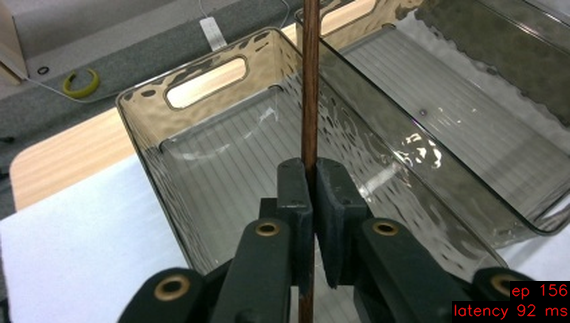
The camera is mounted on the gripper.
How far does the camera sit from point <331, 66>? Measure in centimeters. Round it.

27

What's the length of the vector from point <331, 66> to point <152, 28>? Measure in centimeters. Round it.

146

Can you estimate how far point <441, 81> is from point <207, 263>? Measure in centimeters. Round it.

31

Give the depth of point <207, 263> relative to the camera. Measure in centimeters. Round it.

24

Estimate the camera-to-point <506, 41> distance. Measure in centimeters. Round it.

27

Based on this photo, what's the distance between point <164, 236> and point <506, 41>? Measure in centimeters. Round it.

36

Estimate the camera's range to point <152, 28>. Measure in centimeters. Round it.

142

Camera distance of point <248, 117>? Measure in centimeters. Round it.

31

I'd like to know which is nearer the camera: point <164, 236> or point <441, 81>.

point <164, 236>

